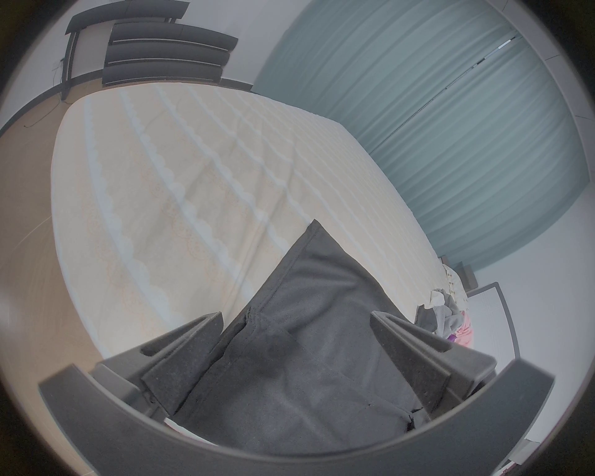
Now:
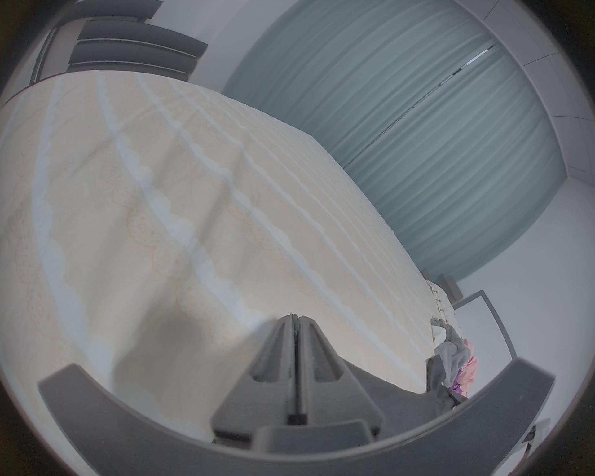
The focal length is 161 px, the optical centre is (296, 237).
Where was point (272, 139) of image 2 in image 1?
[309, 135]
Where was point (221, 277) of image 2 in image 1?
[295, 201]
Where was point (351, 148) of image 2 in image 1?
[376, 135]
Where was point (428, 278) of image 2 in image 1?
[446, 263]
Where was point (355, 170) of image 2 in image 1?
[380, 156]
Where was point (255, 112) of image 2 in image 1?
[293, 112]
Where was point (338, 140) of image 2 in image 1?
[364, 127]
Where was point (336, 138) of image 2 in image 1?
[362, 125]
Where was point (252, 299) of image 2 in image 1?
[306, 211]
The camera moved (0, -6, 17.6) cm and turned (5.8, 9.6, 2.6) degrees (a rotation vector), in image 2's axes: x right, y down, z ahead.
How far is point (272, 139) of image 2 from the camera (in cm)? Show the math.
Same point in image 1: (309, 135)
Lens distortion: too large to triangulate
Depth by eye ≈ 35.1 cm
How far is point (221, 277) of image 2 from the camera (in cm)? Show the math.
Same point in image 1: (295, 201)
Lens distortion: small
Corrected for the turn = (295, 201) rotated by (-5.8, -9.6, -2.6) degrees = (267, 218)
Parallax in y = 218 - 277 = -59 px
Pixels from centre = 218 - 237 = -19 px
Depth = (focal length · move down - pixels from centre · move ahead) / parallax = (161 · (-6) - (-19) · 17.6) / (-59) = (-966 - (-334.4)) / (-59) = -631.6 / (-59) = 10.7 cm
